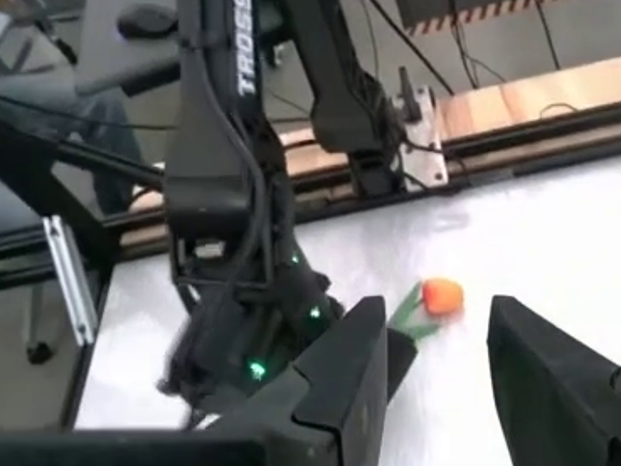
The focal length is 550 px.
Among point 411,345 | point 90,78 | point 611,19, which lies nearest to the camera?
point 411,345

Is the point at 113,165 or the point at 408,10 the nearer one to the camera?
the point at 113,165

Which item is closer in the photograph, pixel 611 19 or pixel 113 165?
pixel 113 165

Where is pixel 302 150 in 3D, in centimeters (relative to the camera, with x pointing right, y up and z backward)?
(-0.9, 11.3, -75.1)

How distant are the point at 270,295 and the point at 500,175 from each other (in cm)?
39.0

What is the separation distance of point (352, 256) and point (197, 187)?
0.33 metres

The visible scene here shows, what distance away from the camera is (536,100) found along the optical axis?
690mm

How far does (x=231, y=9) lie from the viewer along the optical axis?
323 millimetres

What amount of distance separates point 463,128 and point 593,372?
668 mm

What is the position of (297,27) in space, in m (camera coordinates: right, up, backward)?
(-0.010, 0.174, -0.464)

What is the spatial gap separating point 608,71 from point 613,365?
29.48 inches

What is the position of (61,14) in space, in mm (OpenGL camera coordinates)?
(-1246, 1111, -2935)

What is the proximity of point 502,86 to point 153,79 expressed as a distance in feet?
1.85

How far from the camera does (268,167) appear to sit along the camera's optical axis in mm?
338

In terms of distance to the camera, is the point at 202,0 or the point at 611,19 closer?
the point at 202,0

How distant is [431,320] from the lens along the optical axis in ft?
1.79

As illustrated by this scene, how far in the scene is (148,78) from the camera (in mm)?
933

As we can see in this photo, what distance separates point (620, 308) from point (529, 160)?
216 millimetres

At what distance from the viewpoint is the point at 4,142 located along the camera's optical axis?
58.4cm

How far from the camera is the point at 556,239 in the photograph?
1.828 ft

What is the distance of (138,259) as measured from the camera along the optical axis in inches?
29.27

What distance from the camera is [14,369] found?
1862 millimetres

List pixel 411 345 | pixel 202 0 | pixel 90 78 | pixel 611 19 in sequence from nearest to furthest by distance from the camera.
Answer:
1. pixel 202 0
2. pixel 411 345
3. pixel 90 78
4. pixel 611 19
